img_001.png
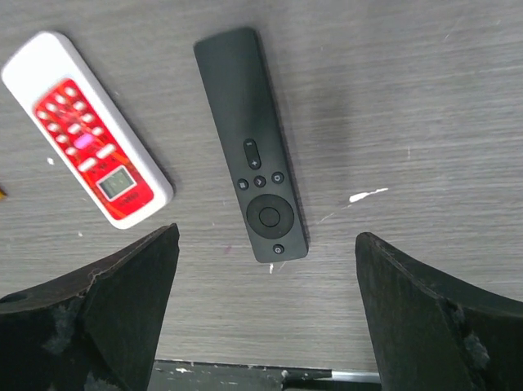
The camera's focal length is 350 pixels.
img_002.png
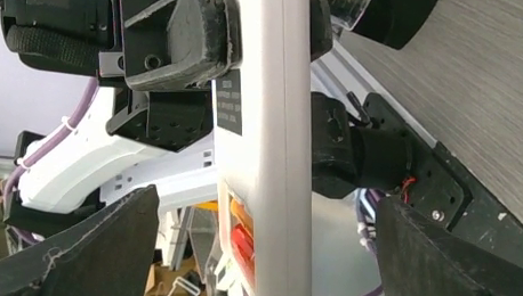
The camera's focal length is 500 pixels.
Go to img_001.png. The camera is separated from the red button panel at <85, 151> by 0.243 metres.
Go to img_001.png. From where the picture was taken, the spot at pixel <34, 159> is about 0.275 metres away.
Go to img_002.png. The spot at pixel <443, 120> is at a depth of 0.468 metres.
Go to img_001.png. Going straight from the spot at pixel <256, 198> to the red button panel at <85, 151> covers 0.122 metres.
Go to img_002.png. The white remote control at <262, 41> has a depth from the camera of 0.114 metres.
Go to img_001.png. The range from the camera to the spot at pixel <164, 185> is 0.245 metres.
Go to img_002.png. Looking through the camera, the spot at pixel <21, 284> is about 0.076 metres away.
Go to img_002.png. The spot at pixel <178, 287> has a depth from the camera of 3.751 metres.
